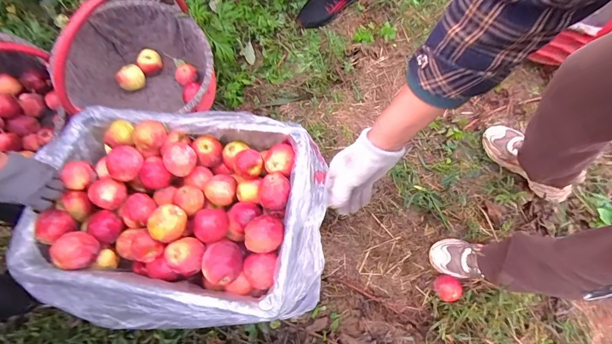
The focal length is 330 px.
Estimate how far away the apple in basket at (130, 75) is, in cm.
95.6
